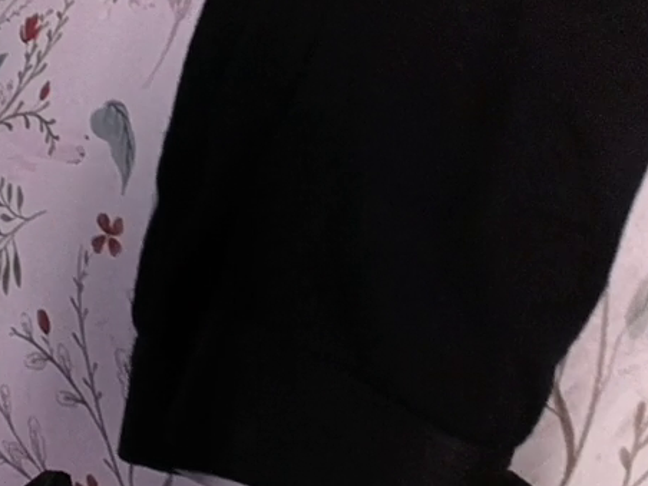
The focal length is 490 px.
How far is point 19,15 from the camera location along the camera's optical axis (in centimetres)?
14.3

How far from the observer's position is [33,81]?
0.139 meters

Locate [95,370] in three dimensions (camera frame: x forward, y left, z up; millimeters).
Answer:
(127, 66, -37)

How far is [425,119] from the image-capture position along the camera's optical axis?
8.8 cm

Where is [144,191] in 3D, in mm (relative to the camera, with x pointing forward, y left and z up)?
(124, 48, 14)

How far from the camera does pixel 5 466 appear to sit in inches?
5.50

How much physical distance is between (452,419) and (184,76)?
10.0 cm

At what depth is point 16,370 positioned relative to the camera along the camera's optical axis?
137 mm

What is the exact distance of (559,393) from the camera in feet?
0.313

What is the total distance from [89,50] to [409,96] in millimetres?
103

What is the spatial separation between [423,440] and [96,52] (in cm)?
13.7

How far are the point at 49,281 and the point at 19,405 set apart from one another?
48 millimetres

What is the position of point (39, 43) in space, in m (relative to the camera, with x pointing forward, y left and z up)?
(0.139, 0.096, 0.070)

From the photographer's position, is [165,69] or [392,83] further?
[165,69]

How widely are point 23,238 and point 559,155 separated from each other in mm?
150

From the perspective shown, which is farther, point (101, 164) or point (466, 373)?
point (101, 164)

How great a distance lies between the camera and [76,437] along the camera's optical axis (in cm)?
12.9

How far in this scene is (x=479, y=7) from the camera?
85 millimetres

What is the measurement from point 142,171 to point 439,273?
83mm

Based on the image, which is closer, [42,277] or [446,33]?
[446,33]

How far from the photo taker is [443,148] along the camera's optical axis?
0.087m
